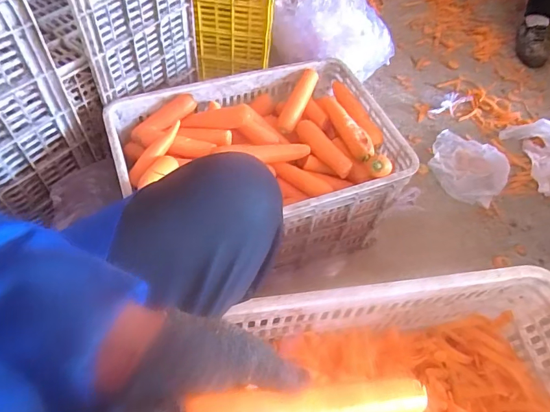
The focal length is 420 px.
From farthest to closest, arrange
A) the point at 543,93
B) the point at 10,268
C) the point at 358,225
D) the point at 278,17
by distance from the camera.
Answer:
1. the point at 543,93
2. the point at 278,17
3. the point at 358,225
4. the point at 10,268

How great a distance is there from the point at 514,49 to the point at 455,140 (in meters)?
0.57

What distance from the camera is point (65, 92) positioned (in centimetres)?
74.0

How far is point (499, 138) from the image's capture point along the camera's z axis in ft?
4.13

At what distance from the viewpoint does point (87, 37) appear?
0.71 m

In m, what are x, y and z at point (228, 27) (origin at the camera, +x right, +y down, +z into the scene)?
(-0.117, -0.450, 1.057)

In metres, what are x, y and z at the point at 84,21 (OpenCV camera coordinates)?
(-0.315, -0.306, 0.695)

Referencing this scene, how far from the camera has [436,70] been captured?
4.566 ft

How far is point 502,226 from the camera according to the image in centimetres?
107.0

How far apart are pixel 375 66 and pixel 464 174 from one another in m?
0.41

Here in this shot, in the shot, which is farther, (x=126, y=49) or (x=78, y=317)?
(x=126, y=49)

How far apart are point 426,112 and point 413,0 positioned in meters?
0.64

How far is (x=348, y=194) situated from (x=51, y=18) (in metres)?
0.68

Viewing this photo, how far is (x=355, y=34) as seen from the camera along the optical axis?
1.12m

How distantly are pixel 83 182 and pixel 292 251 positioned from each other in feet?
1.46

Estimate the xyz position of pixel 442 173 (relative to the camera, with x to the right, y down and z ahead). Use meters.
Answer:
(0.448, -0.088, 1.127)

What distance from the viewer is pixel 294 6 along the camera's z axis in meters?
1.19

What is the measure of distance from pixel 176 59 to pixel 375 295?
670mm

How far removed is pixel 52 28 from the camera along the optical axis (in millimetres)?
833

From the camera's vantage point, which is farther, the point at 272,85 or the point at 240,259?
the point at 272,85

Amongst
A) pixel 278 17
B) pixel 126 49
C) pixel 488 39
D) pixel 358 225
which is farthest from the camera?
pixel 488 39

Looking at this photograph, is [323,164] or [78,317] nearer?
[78,317]

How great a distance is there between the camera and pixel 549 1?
1.47 m
